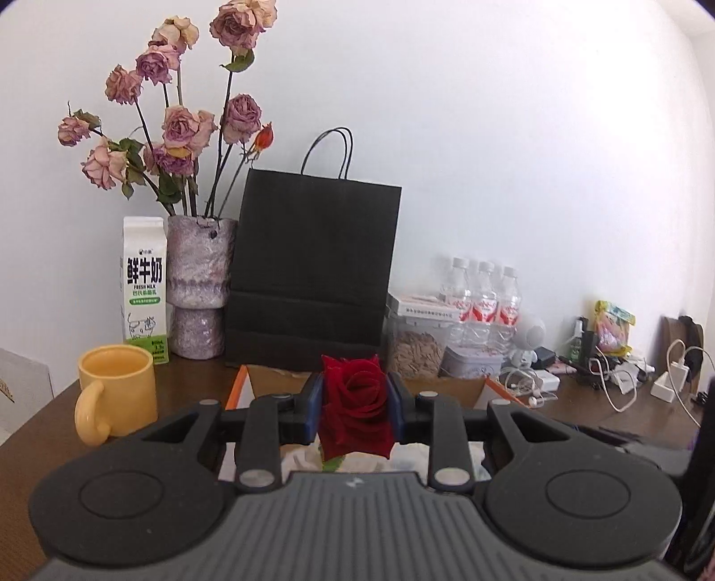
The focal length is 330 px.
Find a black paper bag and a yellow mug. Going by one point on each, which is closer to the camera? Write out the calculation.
Black paper bag: pixel (312, 267), depth ≈ 52.1 cm
Yellow mug: pixel (119, 393), depth ≈ 26.8 cm
Comparison: 26.8 < 52.1
Closer to the camera: yellow mug
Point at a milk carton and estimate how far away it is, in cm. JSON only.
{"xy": [144, 286], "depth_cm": 43.4}
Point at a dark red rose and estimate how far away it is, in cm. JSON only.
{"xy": [357, 410], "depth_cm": 12.8}
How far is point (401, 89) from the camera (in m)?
0.58
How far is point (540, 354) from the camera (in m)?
0.70
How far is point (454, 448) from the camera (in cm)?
7.0
